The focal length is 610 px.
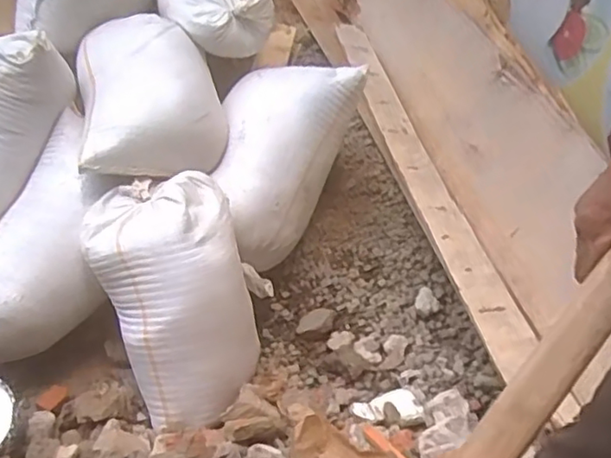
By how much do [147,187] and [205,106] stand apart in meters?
0.222

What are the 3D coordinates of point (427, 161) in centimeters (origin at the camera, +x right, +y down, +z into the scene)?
(30.6, -17.3, 160.8)

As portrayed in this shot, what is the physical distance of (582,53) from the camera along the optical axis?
1356 mm

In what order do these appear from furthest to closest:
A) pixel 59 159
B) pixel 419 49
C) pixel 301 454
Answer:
pixel 419 49 > pixel 59 159 > pixel 301 454

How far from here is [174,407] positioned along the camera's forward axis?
3.778 feet

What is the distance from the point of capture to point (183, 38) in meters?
1.381

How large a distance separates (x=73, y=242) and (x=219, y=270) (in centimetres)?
31.5

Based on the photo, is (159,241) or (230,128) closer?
(159,241)

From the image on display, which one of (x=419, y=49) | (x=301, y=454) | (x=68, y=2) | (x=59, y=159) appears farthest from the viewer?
(x=419, y=49)

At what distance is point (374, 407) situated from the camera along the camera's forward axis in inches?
49.52

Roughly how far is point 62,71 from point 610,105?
44.71 inches

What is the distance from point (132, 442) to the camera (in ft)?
3.670

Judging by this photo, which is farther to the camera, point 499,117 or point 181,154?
point 499,117

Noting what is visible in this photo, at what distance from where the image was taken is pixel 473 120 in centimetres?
156.2

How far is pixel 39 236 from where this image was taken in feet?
3.905

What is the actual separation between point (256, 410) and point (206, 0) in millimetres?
936

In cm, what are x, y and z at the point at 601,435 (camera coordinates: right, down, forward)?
(25.4, 17.9, 55.7)

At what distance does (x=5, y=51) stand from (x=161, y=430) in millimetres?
820

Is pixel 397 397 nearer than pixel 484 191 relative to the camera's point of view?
Yes

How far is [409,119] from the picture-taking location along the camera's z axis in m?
1.722

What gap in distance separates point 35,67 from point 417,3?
3.517 feet

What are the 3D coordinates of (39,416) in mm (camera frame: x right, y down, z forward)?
(-540, 380, 1193)

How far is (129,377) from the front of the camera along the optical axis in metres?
1.364
